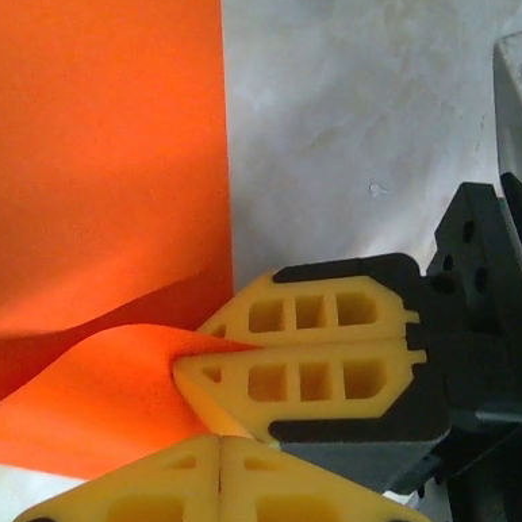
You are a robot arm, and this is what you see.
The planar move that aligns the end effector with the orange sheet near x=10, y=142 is 2 in to the left and 2 in up.
